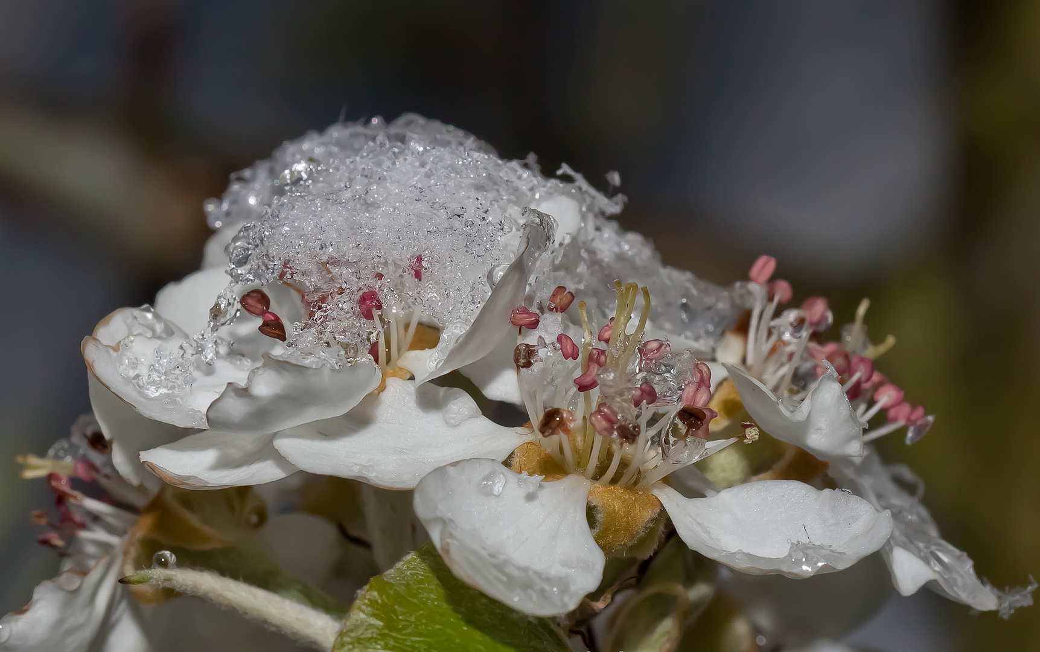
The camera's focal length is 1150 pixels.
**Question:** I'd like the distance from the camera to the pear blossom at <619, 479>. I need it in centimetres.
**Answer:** about 7.1 centimetres

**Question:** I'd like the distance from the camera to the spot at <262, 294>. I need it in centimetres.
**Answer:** about 7.4 centimetres

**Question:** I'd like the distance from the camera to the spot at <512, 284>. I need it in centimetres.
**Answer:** about 6.5 centimetres

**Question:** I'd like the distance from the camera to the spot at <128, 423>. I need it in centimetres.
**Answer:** about 7.2 centimetres

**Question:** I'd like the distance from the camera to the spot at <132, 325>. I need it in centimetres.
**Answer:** about 7.2 centimetres

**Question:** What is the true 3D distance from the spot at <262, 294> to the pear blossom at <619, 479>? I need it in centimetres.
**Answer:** about 2.5 centimetres

